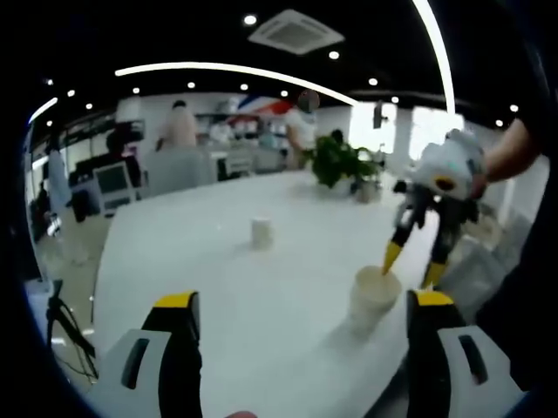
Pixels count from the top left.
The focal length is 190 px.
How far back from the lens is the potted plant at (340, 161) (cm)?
~79.8 cm
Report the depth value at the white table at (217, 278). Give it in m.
~0.364 m
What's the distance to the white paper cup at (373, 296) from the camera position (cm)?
~21.1 cm
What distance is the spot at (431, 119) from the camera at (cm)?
~370.0 cm
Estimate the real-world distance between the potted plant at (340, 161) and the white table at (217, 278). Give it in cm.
~68.2 cm
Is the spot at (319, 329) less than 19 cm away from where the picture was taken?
no
